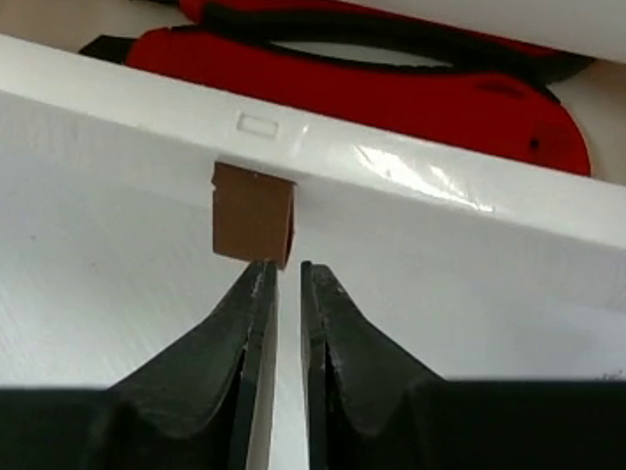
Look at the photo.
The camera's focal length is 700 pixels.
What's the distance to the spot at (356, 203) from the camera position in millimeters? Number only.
162
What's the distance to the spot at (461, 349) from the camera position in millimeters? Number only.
286
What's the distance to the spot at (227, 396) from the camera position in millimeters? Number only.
82
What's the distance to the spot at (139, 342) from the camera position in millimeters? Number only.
291
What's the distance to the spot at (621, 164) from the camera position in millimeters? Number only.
229
